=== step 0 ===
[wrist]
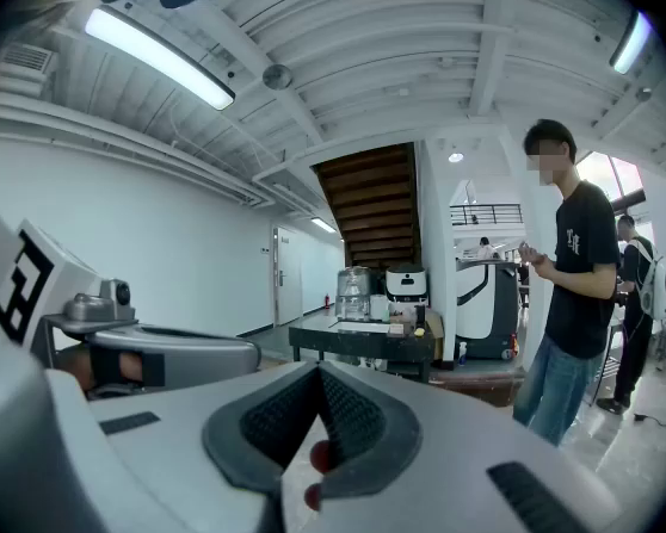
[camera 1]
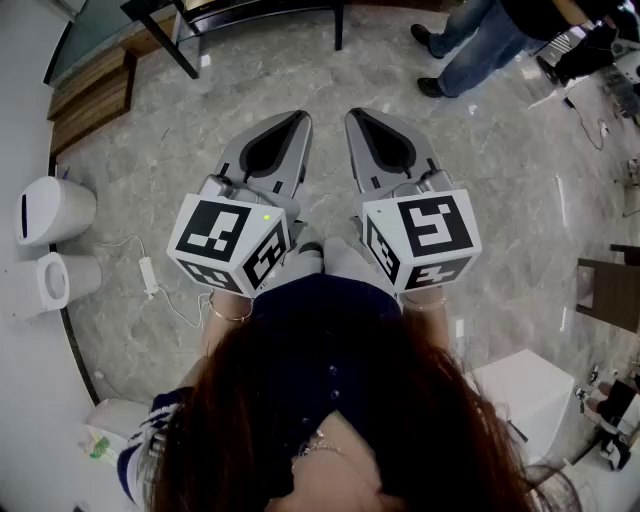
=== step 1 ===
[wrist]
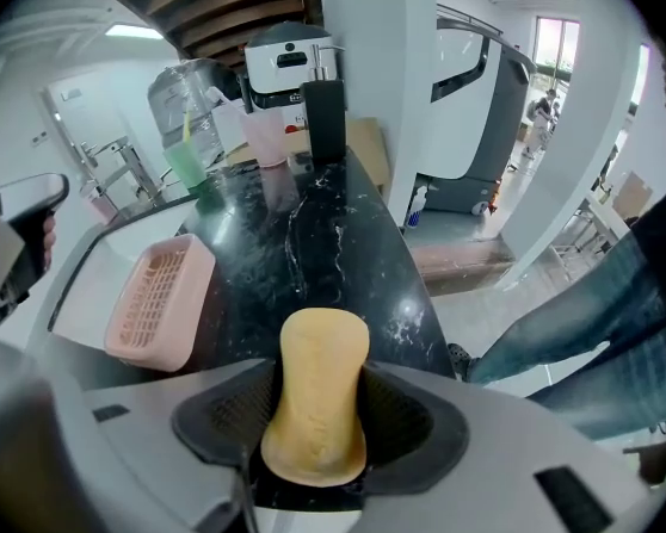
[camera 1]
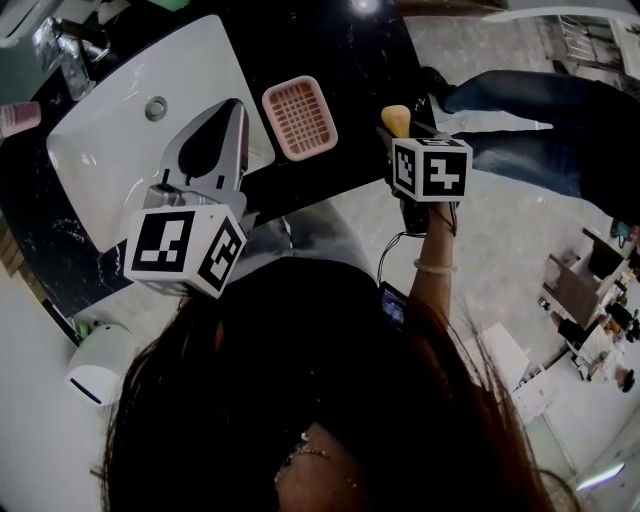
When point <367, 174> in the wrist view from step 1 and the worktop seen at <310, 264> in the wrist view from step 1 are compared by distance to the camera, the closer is the worktop seen at <310, 264> in the wrist view from step 1.
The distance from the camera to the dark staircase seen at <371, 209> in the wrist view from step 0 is 9.1 feet.
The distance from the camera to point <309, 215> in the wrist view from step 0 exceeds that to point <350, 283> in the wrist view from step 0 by 3.6 feet.
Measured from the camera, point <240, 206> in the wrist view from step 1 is 0.7 feet away.
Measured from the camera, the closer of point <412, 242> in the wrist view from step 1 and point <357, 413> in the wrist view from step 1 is point <357, 413> in the wrist view from step 1.
